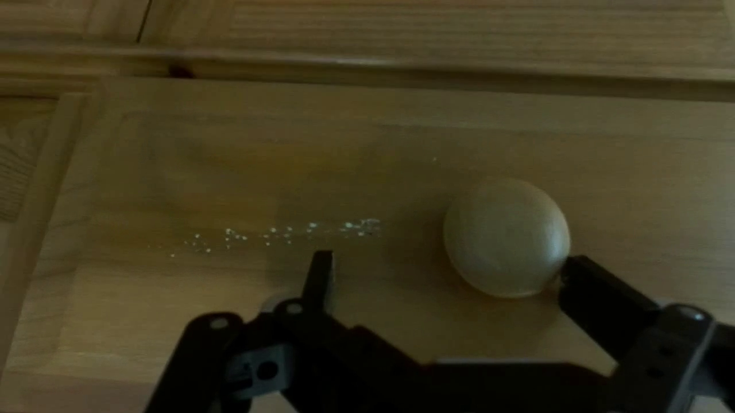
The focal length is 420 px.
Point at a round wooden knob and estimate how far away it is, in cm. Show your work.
Pixel: (505, 237)
Edge pixels: (507, 179), (507, 298)
Apparent size = 298 - 179 = 119 px
True size ≈ 4.4 cm
Depth = focal length * true size / apparent size = 420 * 4.4 / 119 = 15.5 cm
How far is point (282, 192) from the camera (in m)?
0.190
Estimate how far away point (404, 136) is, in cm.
19.6
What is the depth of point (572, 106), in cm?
19.6
